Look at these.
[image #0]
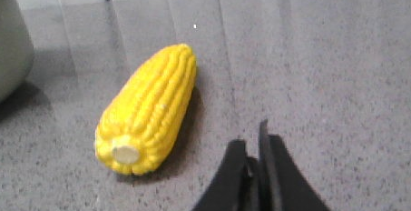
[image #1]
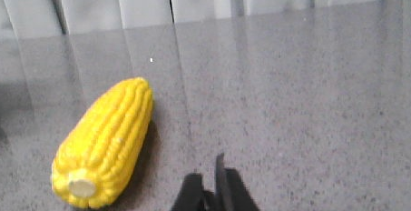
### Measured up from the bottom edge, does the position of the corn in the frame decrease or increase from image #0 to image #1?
decrease

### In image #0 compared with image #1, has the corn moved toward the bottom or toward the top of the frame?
toward the top

